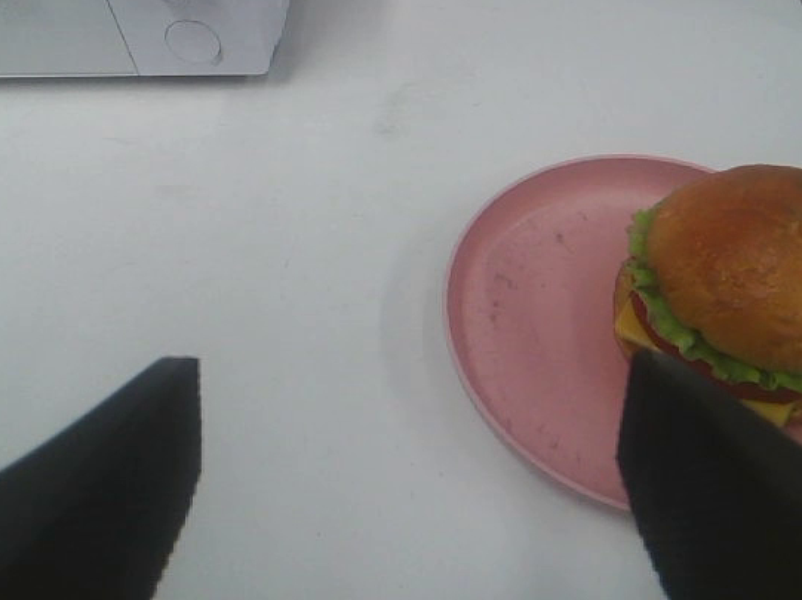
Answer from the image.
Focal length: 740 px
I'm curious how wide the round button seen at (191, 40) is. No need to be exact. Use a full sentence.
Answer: A gripper closing on the round button seen at (191, 40) needs an opening of about 4 cm.
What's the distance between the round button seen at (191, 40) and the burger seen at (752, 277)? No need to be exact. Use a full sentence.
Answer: In the real scene, the round button seen at (191, 40) and the burger seen at (752, 277) are separated by 38 cm, point to point.
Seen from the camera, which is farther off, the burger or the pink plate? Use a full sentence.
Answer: When the burger and the pink plate are compared by camera distance, the farther is the pink plate.
